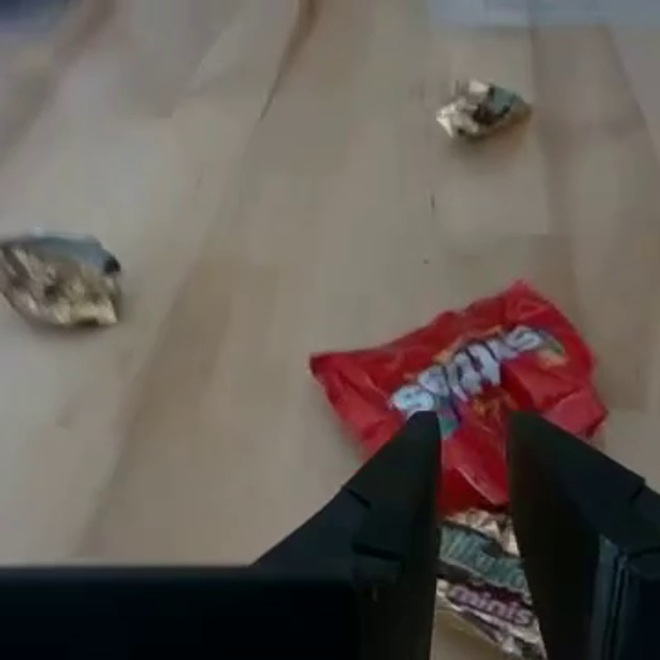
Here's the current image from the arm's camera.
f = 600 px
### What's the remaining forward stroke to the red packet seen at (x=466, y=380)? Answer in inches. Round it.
approximately 2 in

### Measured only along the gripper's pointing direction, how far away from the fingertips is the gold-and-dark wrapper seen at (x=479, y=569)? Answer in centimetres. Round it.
approximately 1 cm

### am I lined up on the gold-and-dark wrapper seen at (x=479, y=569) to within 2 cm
no

